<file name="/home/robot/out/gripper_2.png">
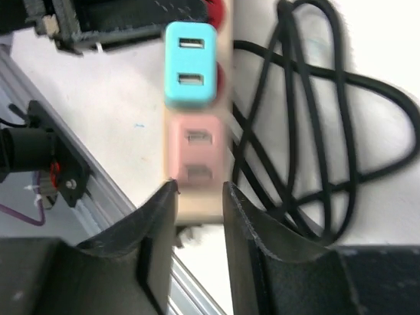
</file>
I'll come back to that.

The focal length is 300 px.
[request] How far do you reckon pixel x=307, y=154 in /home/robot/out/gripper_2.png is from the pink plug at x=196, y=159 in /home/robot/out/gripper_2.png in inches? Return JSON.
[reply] {"result_in": 3.8}
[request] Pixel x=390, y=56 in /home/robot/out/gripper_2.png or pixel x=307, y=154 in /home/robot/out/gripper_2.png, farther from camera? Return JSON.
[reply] {"result": "pixel x=307, y=154 in /home/robot/out/gripper_2.png"}
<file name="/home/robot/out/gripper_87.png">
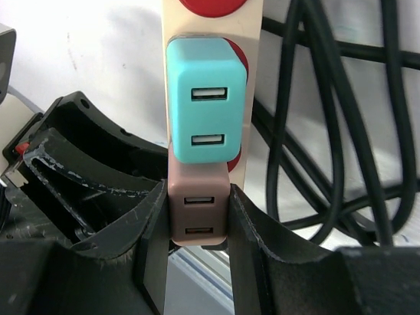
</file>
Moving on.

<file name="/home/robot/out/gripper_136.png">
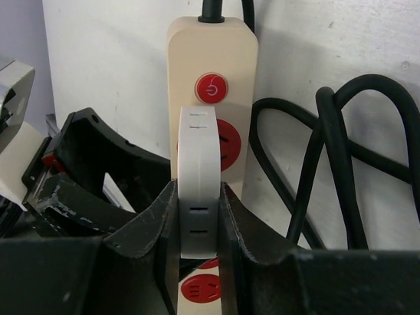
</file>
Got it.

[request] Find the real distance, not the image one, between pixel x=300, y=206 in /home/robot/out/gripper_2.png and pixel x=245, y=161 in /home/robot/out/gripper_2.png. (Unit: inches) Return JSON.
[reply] {"result_in": 2.2}
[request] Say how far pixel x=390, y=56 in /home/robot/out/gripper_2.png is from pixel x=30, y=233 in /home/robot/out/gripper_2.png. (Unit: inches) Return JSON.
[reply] {"result_in": 23.1}
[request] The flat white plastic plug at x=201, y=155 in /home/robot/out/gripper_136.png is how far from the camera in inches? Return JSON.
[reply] {"result_in": 4.7}
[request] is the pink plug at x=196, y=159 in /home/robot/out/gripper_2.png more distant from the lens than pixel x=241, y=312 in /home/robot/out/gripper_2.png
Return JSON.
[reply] {"result": true}
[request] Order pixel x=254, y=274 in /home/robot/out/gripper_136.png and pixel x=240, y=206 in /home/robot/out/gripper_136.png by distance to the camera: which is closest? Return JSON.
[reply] {"result": "pixel x=254, y=274 in /home/robot/out/gripper_136.png"}
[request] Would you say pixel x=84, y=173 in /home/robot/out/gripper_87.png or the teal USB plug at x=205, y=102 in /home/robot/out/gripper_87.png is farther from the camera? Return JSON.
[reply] {"result": "pixel x=84, y=173 in /home/robot/out/gripper_87.png"}
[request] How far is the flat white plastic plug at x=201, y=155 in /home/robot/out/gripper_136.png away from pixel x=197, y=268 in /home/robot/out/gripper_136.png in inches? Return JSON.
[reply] {"result_in": 4.3}
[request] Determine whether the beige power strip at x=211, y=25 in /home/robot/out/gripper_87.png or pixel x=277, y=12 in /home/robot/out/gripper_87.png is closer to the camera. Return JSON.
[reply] {"result": "beige power strip at x=211, y=25 in /home/robot/out/gripper_87.png"}
